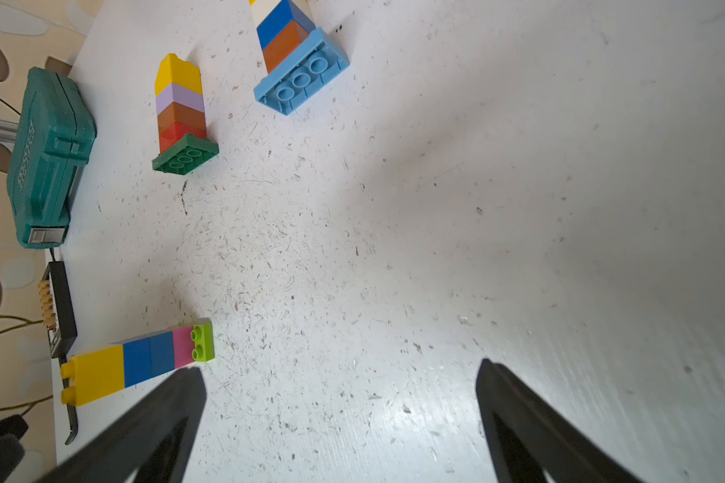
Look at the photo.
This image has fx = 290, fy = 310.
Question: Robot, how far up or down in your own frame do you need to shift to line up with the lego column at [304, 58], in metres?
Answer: It's 0.095 m up.

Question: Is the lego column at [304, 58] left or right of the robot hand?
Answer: left

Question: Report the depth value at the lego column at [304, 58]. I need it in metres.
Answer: It's roughly 0.185 m from the lens.

